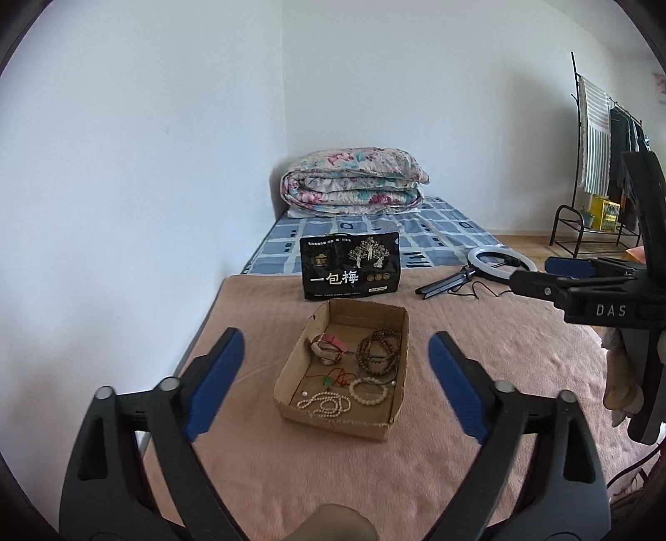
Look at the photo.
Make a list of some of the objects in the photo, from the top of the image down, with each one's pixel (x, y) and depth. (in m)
folded floral quilt: [369, 180], 1.198 m
black snack bag: [340, 265], 0.589 m
white ring light: [500, 274], 0.619 m
cardboard box: [351, 321], 0.519 m
brown bead bracelet: [364, 361], 0.424 m
white bead necklace: [324, 398], 0.357 m

